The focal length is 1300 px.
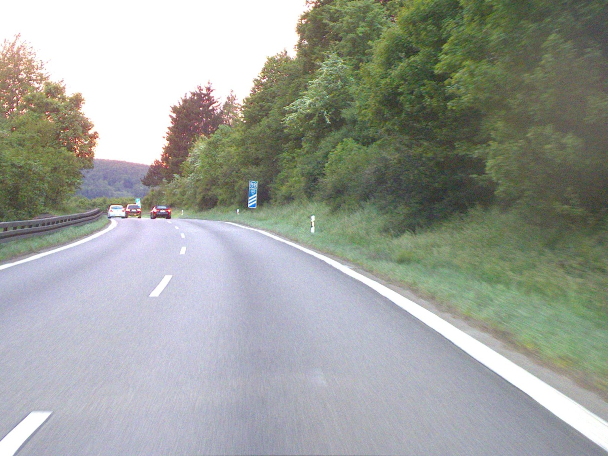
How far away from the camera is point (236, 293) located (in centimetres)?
2120

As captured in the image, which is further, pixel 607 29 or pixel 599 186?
pixel 599 186

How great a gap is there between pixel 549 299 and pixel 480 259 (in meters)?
9.24

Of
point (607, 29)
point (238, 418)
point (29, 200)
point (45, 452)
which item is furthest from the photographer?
point (29, 200)

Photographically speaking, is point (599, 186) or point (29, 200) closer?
point (599, 186)

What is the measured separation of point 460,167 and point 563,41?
17.1m

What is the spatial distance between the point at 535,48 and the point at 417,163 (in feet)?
51.9

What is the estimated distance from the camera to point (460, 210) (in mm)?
38374

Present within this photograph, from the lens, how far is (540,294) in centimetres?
1827

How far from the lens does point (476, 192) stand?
38071 mm

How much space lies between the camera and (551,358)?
41.6ft

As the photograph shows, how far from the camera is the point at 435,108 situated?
37.3 meters

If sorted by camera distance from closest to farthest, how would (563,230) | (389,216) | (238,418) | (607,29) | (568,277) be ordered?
(238,418)
(568,277)
(607,29)
(563,230)
(389,216)

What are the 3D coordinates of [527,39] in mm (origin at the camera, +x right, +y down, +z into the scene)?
(4165, -3492, 24320)

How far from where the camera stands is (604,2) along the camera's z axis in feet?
78.0

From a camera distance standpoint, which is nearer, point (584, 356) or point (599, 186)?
point (584, 356)

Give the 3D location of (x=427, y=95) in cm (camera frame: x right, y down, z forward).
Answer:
(354, -377, 3742)

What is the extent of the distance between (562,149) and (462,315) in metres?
6.75

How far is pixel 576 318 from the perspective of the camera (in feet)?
48.7

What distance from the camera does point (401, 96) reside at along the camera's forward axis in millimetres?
39151

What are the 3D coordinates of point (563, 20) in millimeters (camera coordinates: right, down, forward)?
(4688, -3727, 23582)

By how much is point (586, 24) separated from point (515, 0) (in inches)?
55.8

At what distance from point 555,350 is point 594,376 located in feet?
5.63
